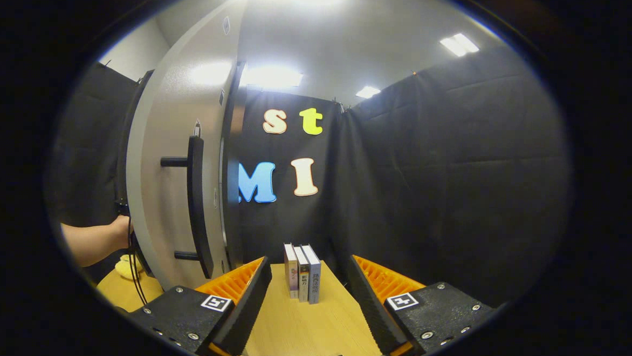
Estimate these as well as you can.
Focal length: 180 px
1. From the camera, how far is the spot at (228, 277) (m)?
0.089
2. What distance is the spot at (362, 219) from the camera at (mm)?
972
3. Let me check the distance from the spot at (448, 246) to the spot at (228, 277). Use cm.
76.9
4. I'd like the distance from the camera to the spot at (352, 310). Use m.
0.452
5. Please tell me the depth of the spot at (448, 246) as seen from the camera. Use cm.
49.6
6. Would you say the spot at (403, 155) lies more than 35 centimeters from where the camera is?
Yes
